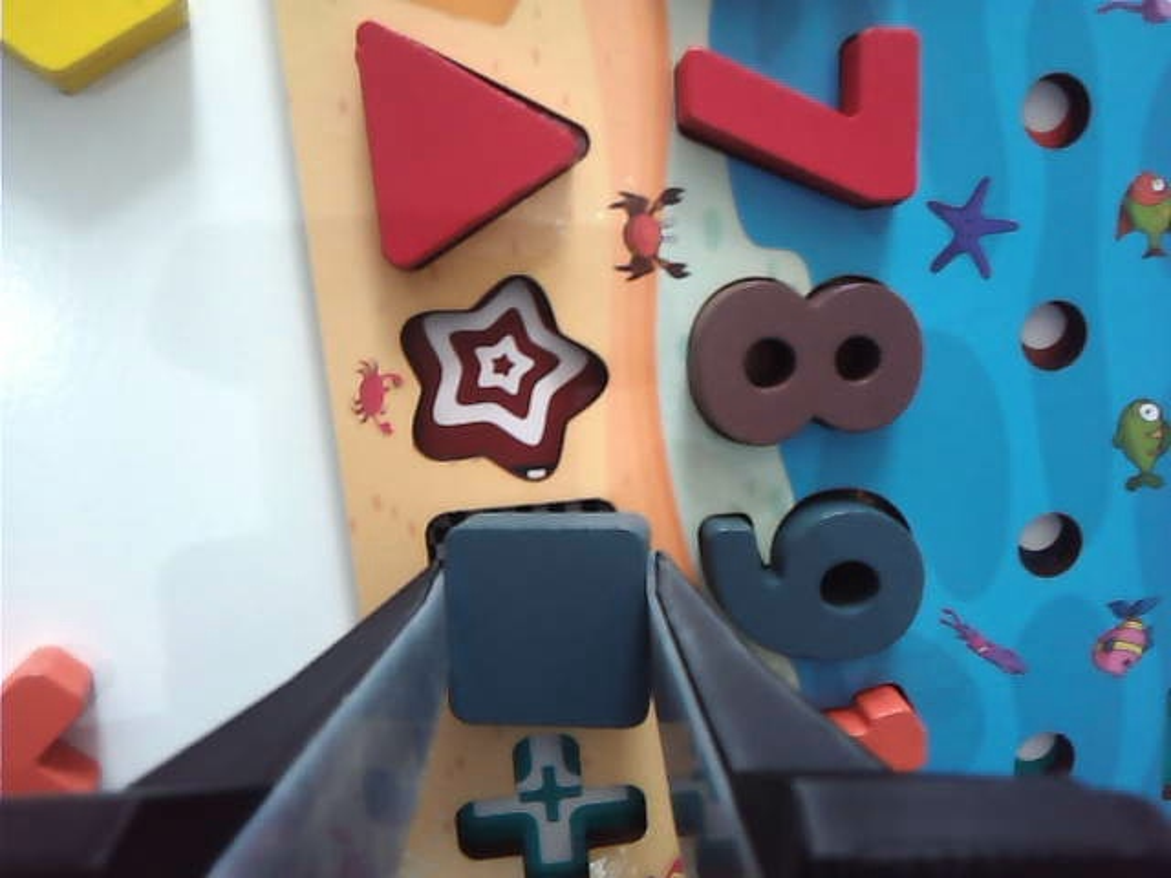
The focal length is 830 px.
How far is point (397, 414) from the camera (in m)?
0.139
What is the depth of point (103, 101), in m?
0.126
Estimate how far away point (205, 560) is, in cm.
13.8
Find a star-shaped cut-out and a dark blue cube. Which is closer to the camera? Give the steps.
Star-shaped cut-out: pixel (504, 375), depth ≈ 14.3 cm
Dark blue cube: pixel (551, 621), depth ≈ 11.3 cm
Compare the depths: 11.3 < 14.3
Answer: dark blue cube
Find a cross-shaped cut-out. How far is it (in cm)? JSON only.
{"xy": [546, 805], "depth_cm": 15.8}
